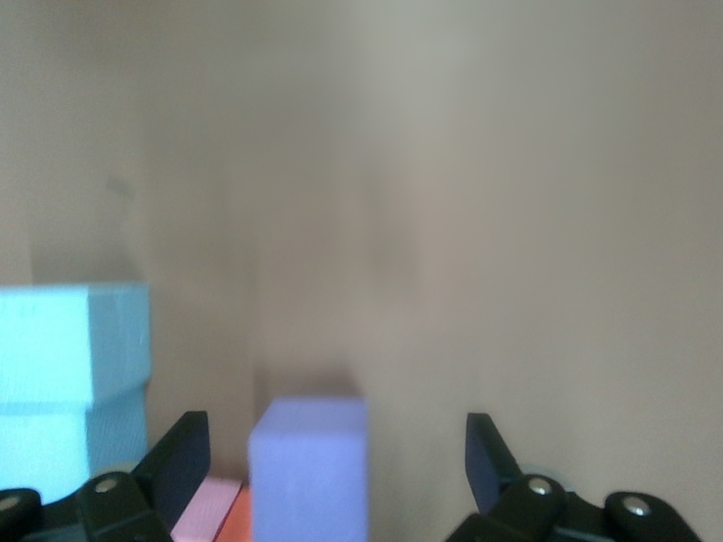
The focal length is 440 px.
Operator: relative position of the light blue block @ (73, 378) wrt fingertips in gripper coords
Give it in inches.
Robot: 5.5 in to the left / 0.2 in up / 2.2 in forward
